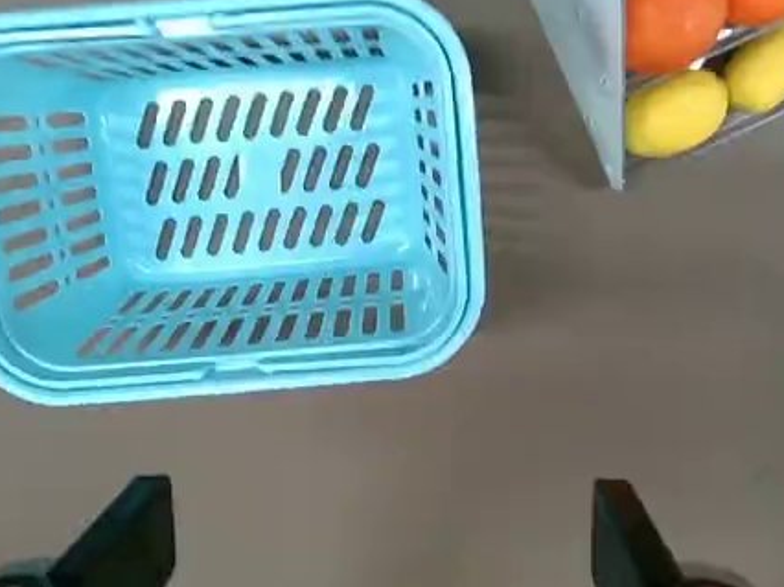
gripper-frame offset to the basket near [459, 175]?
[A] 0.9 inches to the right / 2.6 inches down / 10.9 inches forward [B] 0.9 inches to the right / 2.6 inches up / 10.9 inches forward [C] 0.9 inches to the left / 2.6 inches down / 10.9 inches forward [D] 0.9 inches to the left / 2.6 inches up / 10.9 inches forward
B

